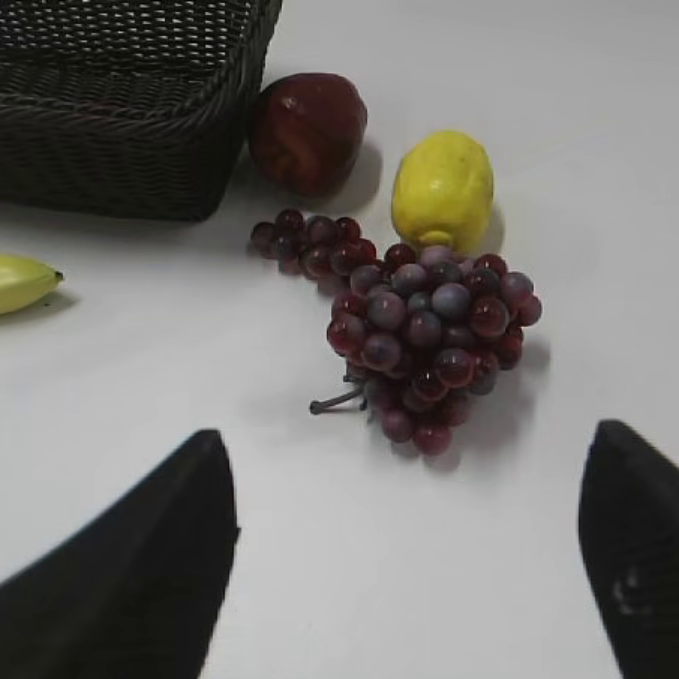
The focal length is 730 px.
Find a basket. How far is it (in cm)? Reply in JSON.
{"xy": [81, 105], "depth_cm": 38.5}
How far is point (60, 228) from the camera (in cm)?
46.9
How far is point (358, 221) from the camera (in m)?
0.48
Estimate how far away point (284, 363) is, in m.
0.41
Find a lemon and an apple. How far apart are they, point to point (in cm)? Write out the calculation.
Lemon: pixel (444, 176), depth ≈ 41.7 cm
Apple: pixel (308, 126), depth ≈ 44.2 cm
Offset in the image plane ≈ 8.8 cm
Depth offset = 44.2 - 41.7 = 2.5 cm
Total distance = sqrt(offset in the image plane^2 + depth offset^2) = sqrt(8.8^2 + 2.5^2) = 9.1 cm
